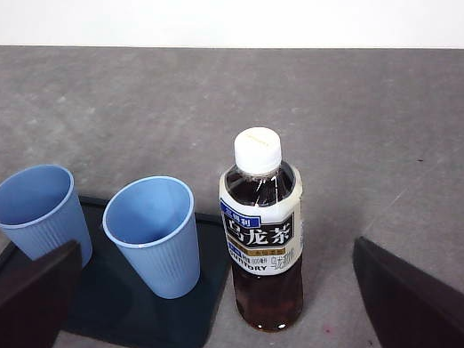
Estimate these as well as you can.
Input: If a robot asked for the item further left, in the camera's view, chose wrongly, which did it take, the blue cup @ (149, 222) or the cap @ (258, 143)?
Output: The cap
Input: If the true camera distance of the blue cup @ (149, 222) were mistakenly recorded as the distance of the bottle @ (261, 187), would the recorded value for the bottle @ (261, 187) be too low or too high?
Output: Too high
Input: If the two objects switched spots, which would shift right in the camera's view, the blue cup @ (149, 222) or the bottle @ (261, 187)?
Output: The blue cup
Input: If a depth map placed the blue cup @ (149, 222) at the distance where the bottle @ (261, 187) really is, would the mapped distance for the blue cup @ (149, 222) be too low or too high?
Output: Too low
